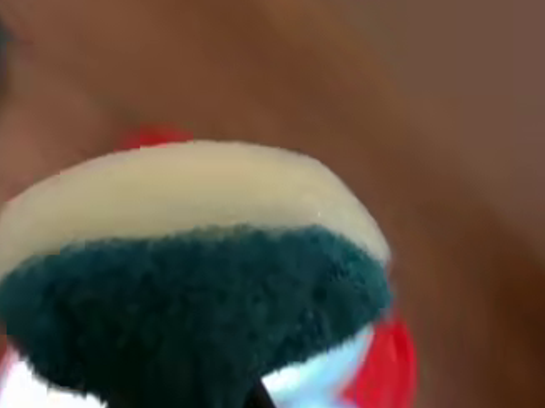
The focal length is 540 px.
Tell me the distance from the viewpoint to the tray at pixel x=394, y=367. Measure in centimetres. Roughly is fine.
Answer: 61 cm
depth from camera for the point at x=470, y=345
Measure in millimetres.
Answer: 716 mm
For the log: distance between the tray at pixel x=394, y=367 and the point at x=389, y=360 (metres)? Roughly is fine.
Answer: 0.01 m
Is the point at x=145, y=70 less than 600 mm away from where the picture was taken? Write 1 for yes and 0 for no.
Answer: 1
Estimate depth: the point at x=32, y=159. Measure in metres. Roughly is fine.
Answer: 0.36 m
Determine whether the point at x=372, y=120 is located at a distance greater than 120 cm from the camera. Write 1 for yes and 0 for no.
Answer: 0
